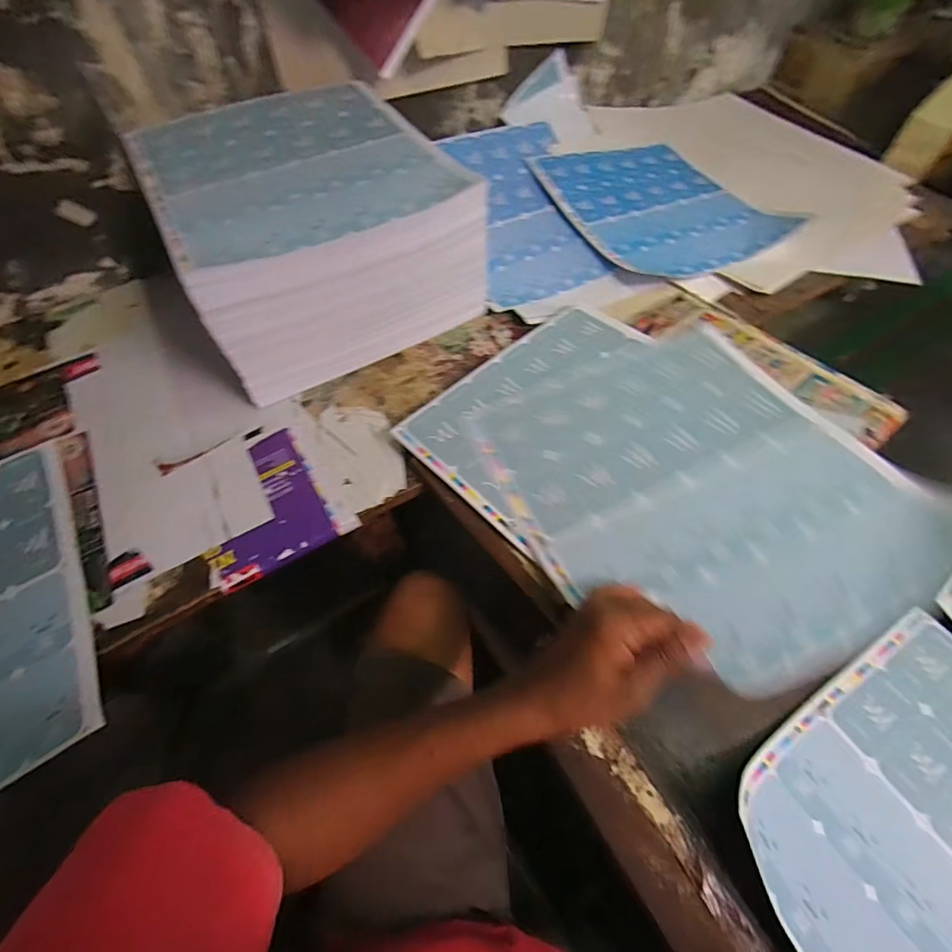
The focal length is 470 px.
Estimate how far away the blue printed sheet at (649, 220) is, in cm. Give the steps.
Endpoints: (527, 161), (805, 220)
Physical size ≈ 51.8 cm
Size in pixels = √((805 − 527)² + (220 − 161)²) = 284 px
Distance from the camera = focal length × physical size / size in pixels = 470 × 51.8 / 284 = 85.7 cm
